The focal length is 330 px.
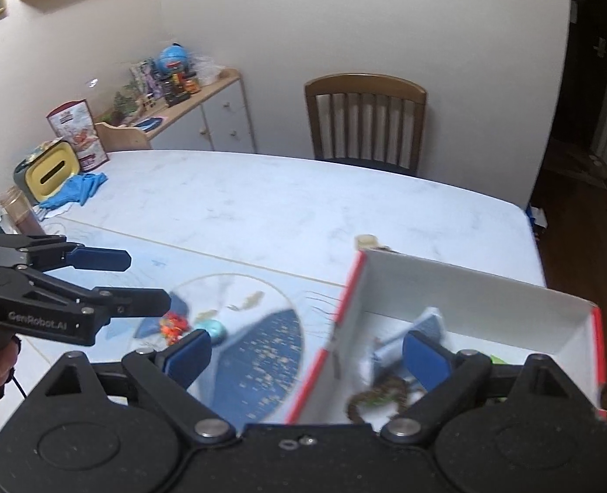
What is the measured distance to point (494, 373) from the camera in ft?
0.253

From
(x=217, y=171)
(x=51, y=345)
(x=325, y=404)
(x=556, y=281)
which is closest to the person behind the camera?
(x=325, y=404)

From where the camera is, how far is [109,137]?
89.8cm

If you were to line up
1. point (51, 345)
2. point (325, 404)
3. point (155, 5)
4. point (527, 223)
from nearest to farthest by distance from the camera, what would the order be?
point (325, 404) → point (51, 345) → point (527, 223) → point (155, 5)

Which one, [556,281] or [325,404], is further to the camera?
[556,281]

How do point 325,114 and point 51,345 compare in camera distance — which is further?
point 325,114

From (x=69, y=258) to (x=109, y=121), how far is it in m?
0.999

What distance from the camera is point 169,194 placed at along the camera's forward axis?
0.672 metres

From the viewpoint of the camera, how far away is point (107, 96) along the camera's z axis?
94.6cm

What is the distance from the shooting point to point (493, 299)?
30.6 cm

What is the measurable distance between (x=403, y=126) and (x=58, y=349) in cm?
124.1

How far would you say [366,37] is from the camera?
1003mm

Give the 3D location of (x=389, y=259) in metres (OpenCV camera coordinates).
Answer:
(0.089, 0.013, 0.331)

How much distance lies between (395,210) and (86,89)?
1.073m

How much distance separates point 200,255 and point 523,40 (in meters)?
1.217

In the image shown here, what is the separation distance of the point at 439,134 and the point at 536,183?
4.050 ft

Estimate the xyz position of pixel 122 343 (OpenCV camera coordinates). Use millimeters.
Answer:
(-266, 139, 409)

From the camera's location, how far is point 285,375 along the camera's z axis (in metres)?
0.359

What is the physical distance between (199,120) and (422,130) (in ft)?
2.690

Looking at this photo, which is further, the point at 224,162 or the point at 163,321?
the point at 224,162

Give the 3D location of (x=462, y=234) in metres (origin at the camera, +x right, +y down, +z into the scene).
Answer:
(0.260, -0.022, 0.489)

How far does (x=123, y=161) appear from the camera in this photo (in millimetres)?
854

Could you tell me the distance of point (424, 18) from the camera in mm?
872
